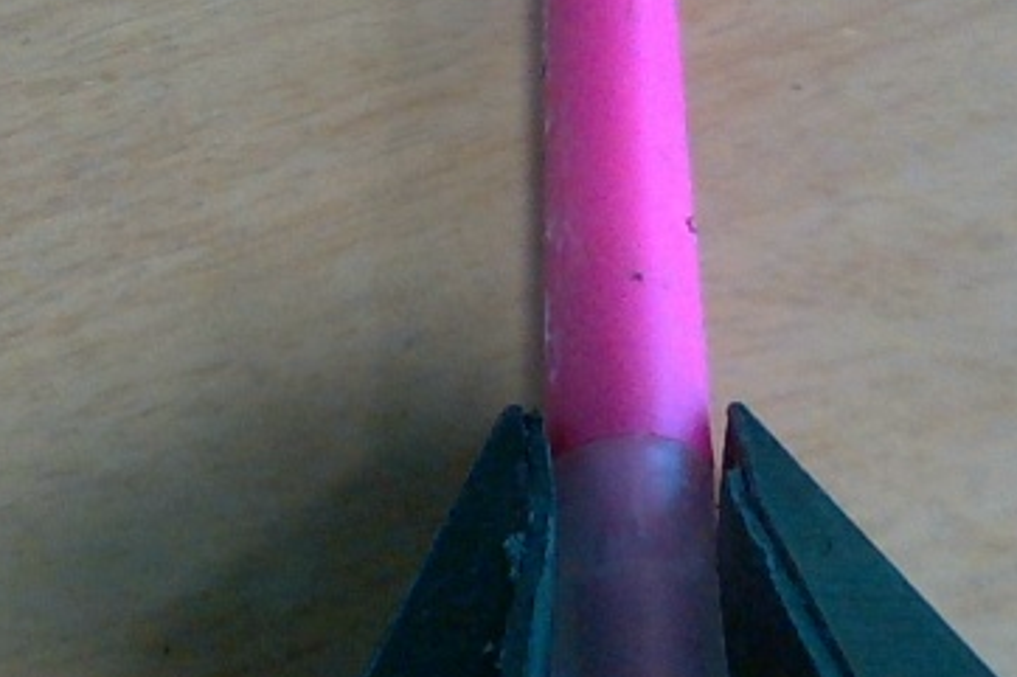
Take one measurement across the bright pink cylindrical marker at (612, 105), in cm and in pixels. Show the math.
Real span ≈ 1.5 cm
Edges: (546, 105), (684, 105)
Span in the image = 684 - 546 = 138 px
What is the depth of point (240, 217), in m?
0.13
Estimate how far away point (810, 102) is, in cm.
13.7
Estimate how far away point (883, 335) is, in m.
0.12
